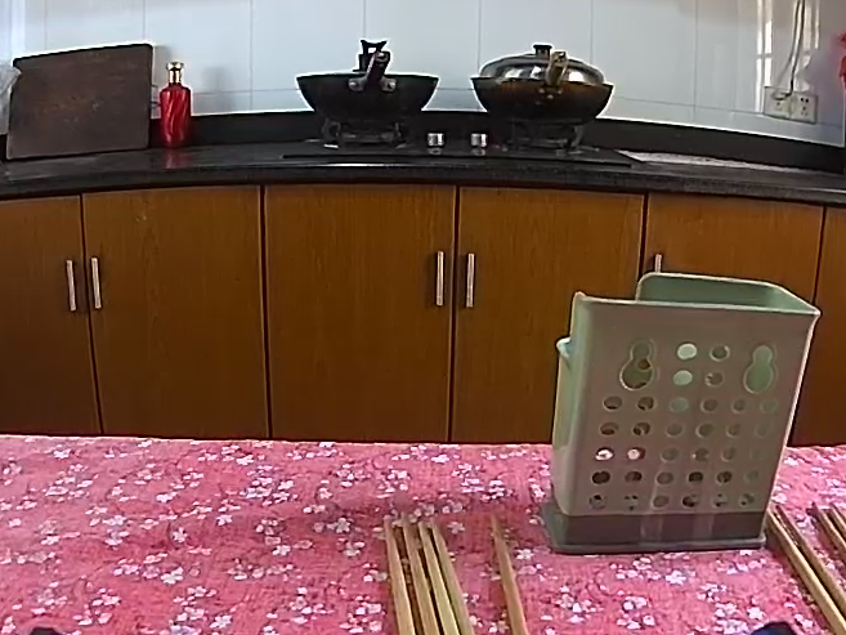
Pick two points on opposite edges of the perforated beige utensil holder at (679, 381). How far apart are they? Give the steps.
True size ≈ 15.4 cm
Edge pixels: (669, 548), (692, 276)
Size in pixels = √((692 − 669)² + (548 − 276)²) = 273 px
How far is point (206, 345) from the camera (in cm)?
157.7
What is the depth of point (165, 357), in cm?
158.5
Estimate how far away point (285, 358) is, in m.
1.593
